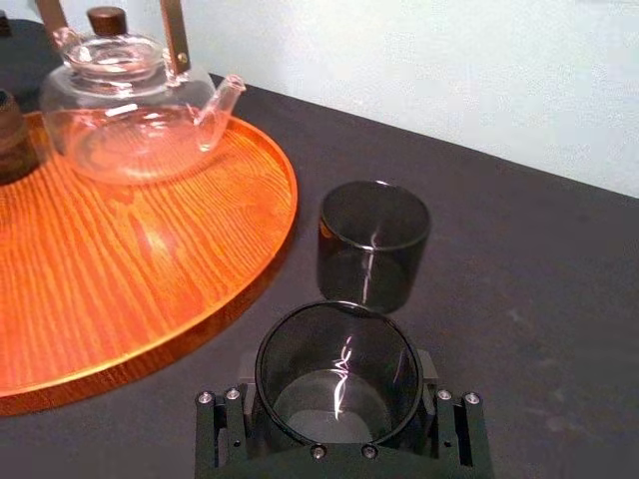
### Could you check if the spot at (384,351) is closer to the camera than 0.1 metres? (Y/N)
N.

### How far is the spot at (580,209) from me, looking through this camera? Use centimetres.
The depth is 34.6 centimetres.

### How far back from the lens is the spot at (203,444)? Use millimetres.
I'd say 138 millimetres.

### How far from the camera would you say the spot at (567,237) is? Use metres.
Close to 0.316 metres.

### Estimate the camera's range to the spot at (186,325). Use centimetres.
Close to 21.5 centimetres.

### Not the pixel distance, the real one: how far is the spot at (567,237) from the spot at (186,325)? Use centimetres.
Just about 29.6 centimetres.

